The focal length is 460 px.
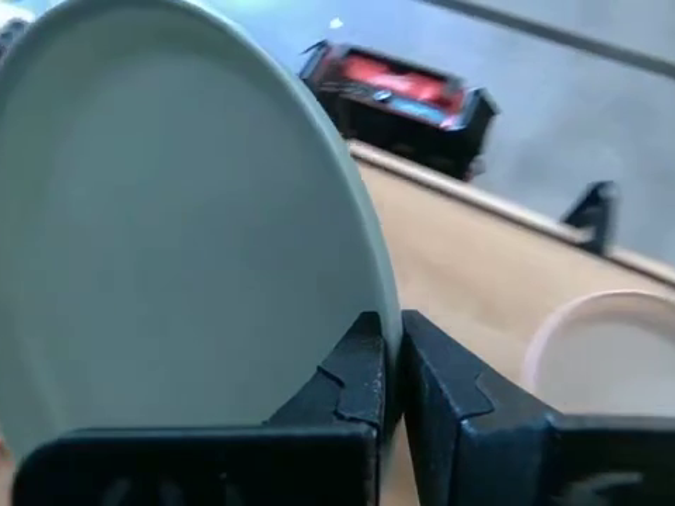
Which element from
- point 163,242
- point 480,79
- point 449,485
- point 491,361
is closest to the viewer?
point 449,485

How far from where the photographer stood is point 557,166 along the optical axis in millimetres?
1501

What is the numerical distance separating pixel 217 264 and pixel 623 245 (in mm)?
1545

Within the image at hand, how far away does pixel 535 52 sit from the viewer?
67.35 inches

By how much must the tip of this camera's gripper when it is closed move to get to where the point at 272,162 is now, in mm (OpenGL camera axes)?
(-30, 42, -10)

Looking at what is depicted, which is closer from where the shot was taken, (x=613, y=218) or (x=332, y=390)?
(x=332, y=390)

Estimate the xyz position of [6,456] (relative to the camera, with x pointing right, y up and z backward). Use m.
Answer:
(-0.310, -0.190, -0.429)

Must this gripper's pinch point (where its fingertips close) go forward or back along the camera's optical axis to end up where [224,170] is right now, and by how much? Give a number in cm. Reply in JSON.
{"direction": "forward", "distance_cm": 1.8}

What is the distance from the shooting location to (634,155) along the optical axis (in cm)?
150.1

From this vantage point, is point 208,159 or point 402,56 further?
point 402,56

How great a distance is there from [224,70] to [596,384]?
38.3 centimetres

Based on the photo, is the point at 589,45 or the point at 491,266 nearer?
the point at 491,266

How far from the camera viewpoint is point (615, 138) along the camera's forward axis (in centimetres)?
153.4

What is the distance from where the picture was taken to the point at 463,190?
485mm

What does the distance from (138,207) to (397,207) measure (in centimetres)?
33.0

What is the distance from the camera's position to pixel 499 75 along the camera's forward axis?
5.501 feet

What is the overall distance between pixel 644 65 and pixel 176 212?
2047 millimetres

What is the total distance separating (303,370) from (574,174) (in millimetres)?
1603

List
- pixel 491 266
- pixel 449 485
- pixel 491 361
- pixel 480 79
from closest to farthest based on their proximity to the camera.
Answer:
1. pixel 449 485
2. pixel 491 361
3. pixel 491 266
4. pixel 480 79

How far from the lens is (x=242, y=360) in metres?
0.131

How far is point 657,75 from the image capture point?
163.4 centimetres

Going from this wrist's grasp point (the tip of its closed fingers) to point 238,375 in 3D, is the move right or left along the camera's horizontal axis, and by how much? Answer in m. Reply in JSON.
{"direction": "left", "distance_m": 0.042}

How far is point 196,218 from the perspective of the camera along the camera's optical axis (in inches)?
5.26

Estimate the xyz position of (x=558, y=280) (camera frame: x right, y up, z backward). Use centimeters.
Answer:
(20.1, -2.5, -40.8)

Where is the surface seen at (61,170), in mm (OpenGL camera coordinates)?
(-95, 28, -157)

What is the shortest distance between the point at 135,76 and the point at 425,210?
339 mm

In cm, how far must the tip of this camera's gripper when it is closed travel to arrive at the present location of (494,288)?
32.8
